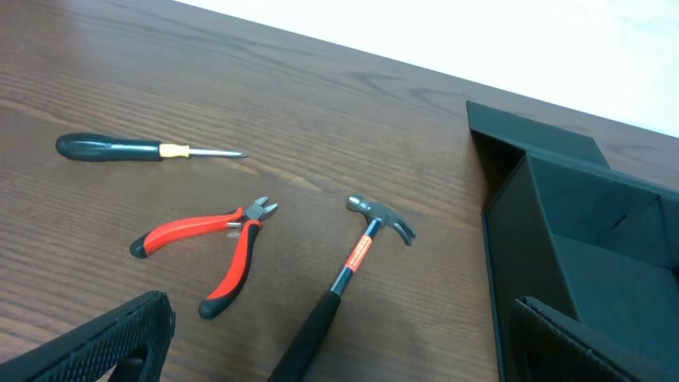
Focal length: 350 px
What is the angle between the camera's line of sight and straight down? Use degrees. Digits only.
46
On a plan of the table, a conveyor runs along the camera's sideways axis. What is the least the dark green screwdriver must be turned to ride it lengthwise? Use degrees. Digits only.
10
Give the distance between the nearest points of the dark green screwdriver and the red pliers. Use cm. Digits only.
4.6
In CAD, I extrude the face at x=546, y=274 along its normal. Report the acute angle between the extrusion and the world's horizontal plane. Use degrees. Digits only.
1
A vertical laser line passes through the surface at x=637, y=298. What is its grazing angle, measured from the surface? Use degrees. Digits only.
89
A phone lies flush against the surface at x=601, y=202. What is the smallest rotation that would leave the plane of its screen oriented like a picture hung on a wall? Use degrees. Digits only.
0
